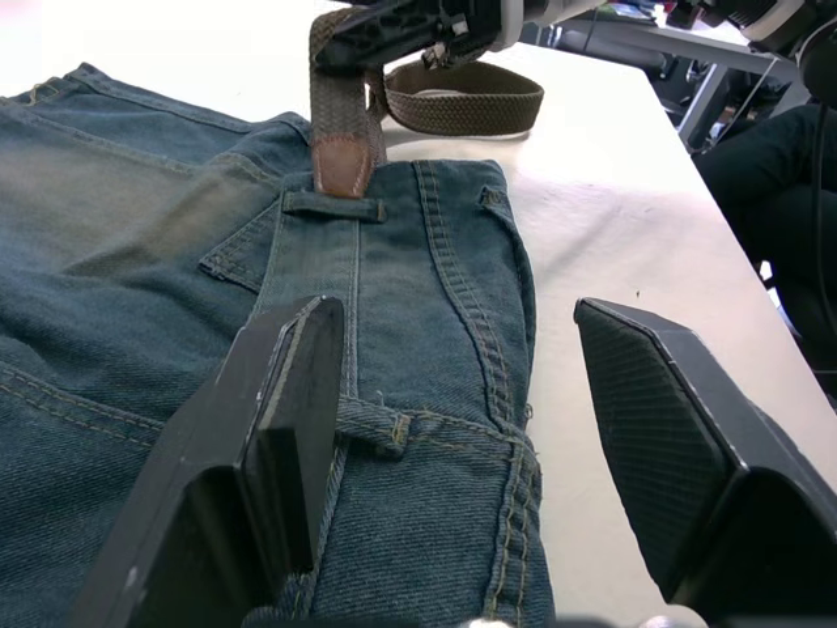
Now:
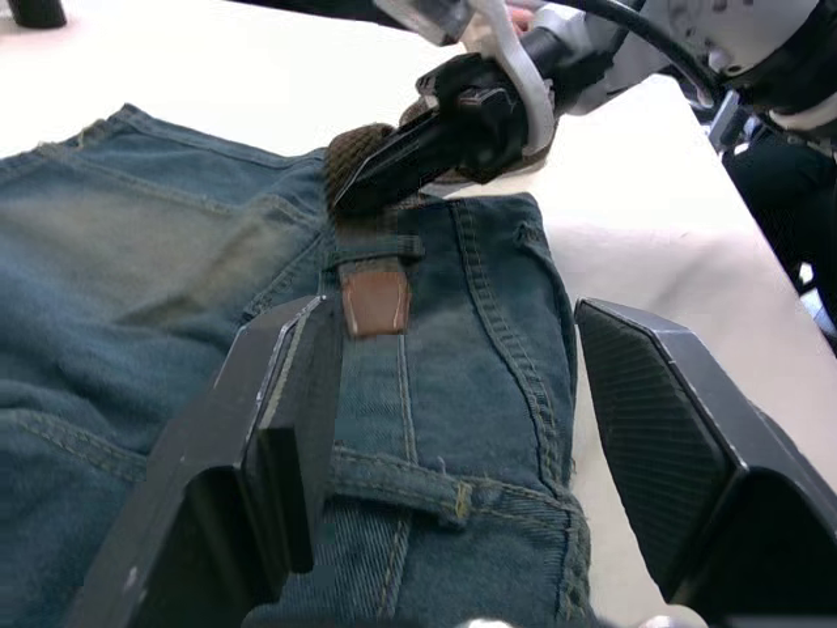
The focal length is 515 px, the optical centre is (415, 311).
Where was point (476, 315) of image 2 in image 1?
[434, 271]
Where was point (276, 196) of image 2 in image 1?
[238, 155]
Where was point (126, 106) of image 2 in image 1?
[83, 65]
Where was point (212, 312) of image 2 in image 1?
[167, 263]
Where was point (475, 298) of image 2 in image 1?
[434, 256]
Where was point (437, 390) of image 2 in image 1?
[389, 336]
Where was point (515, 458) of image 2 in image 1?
[459, 395]
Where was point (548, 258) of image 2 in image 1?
[509, 219]
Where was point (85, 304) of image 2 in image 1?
[32, 253]
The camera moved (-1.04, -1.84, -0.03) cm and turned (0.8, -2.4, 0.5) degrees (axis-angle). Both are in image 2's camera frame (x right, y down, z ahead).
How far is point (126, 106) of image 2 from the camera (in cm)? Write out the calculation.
Same point in image 1: (83, 65)
Lens distortion: small
Corrected for the turn = (83, 65) rotated by (-0.8, 2.4, -0.5) degrees = (113, 83)
Parallax in y = 83 - 106 = -23 px
Pixels from centre = 83 - 311 = -228 px
Depth = (focal length * move down - pixels from centre * move ahead) / parallax = (515 * (-1.84) - (-228) * (-0.03)) / (-23) = (-947.6 - 6.84) / (-23) = -954.44 / (-23) = 41.5 cm
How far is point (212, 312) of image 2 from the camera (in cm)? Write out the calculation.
Same point in image 1: (167, 263)
Lens distortion: small
Corrected for the turn = (167, 263) rotated by (-0.8, 2.4, -0.5) degrees = (193, 273)
Parallax in y = 273 - 312 = -39 px
Pixels from centre = 273 - 311 = -38 px
Depth = (focal length * move down - pixels from centre * move ahead) / parallax = (515 * (-1.84) - (-38) * (-0.03)) / (-39) = (-947.6 - 1.14) / (-39) = -948.74 / (-39) = 24.3 cm
